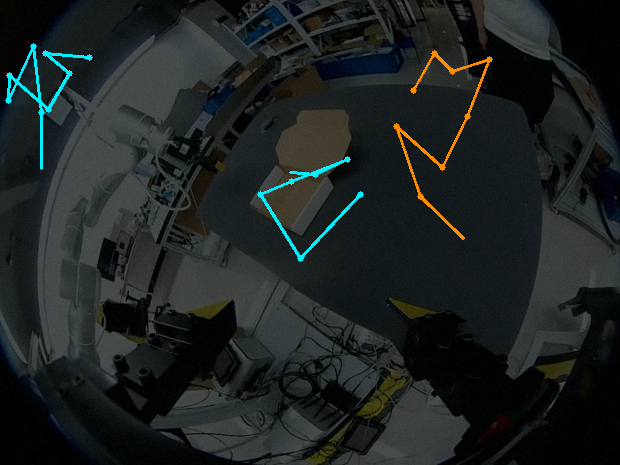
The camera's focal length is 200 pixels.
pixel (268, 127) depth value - 80.6 centimeters.
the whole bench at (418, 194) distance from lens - 36.2 centimeters.
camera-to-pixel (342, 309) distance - 36.0 centimeters.
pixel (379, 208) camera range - 39.8 centimeters.
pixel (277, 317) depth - 121.7 centimeters.
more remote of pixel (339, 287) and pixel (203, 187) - Pixel (203, 187).
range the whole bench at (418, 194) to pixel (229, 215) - 60.0 centimeters.
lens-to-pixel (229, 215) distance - 68.5 centimeters.
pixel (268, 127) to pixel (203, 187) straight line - 113.5 centimeters.
